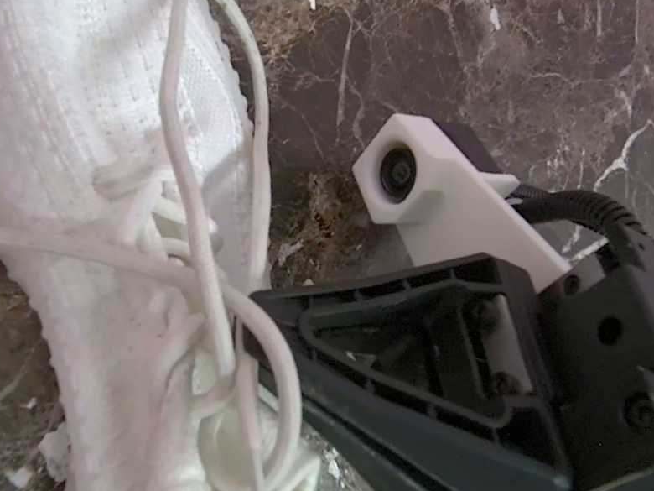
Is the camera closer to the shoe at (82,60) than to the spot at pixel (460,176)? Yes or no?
yes
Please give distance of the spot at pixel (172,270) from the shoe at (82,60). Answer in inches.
2.5
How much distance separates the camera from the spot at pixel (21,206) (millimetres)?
139
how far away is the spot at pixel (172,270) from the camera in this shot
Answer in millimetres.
136
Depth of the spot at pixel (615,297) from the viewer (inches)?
5.9
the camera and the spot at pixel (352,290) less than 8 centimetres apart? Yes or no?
no
